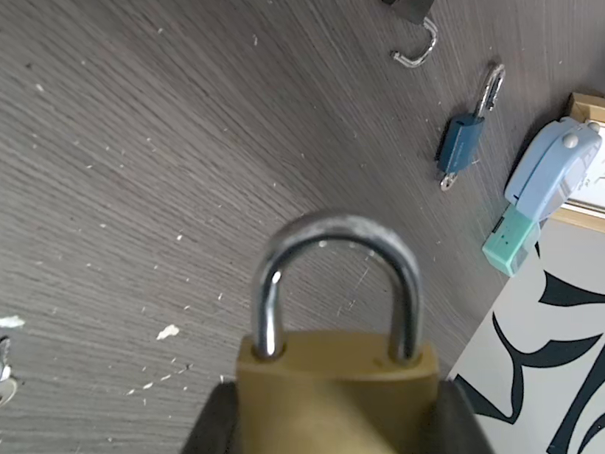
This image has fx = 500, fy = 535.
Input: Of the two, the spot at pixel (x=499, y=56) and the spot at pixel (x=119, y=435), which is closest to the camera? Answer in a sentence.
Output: The spot at pixel (x=119, y=435) is nearer.
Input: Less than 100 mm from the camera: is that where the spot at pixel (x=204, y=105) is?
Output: No.
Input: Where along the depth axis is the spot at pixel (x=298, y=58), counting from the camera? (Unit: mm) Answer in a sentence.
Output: Its depth is about 207 mm.
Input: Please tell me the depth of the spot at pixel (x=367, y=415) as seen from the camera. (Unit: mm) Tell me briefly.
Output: Around 92 mm.
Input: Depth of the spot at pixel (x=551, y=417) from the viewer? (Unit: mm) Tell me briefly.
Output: Maybe 669 mm.
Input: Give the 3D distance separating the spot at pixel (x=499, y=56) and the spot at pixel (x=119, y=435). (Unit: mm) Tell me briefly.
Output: roughly 318 mm
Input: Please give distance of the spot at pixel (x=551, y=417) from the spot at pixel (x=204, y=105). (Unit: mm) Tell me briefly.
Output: ~657 mm
